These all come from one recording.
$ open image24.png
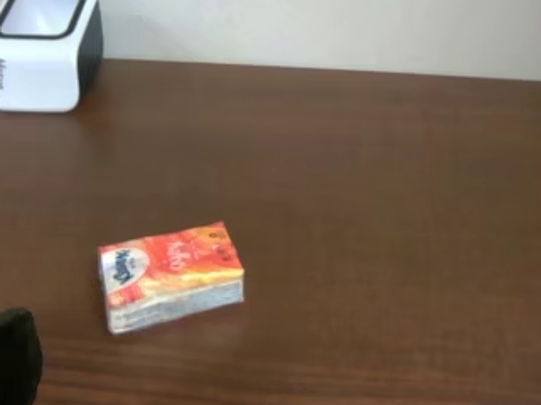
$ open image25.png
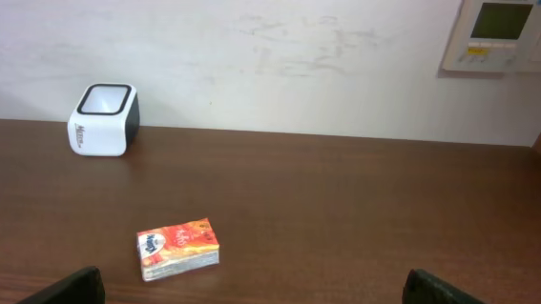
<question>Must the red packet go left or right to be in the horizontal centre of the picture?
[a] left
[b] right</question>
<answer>[b]</answer>
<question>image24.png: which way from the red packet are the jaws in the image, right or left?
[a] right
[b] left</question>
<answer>[a]</answer>
